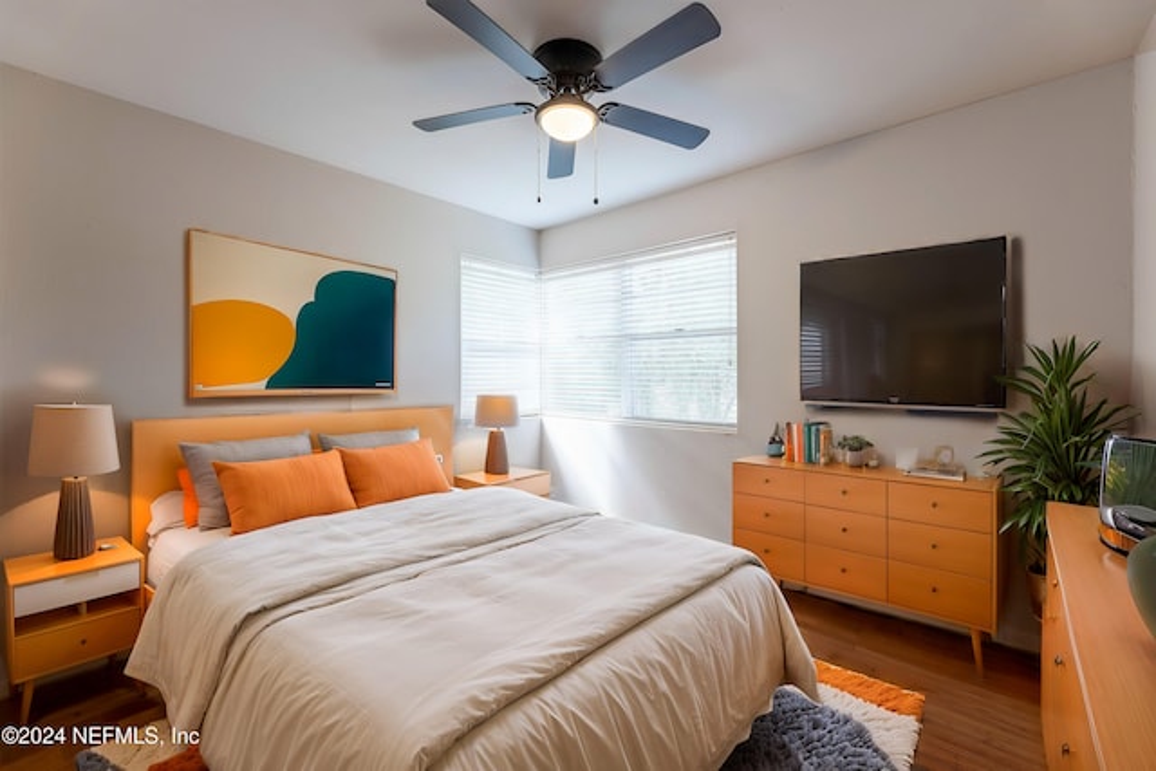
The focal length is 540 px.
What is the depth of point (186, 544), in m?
2.395
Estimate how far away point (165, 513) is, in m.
2.594
